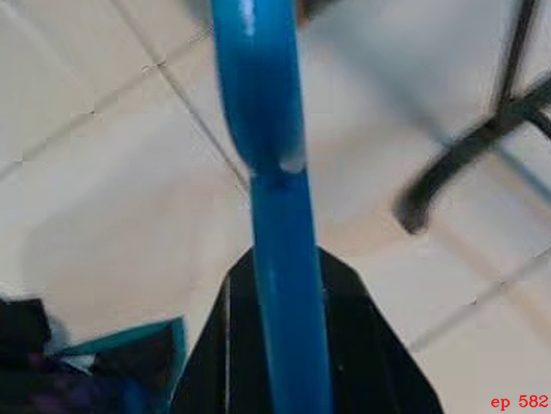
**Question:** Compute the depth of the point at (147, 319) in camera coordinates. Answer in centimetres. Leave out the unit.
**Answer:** 82.4

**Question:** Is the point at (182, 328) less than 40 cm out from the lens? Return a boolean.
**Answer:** False

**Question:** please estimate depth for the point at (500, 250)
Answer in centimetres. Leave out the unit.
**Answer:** 74.3

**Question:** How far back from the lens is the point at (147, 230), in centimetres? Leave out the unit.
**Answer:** 86.5

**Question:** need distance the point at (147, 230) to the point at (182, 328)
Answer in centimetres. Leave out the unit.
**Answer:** 15.1

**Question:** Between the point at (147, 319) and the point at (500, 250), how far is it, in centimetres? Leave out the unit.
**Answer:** 46.3

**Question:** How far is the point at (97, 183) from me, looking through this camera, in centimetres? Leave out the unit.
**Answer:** 90.8

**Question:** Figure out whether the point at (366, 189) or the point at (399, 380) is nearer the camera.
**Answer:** point at (399, 380)

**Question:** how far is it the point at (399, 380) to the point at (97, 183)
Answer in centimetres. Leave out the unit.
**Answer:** 88.0

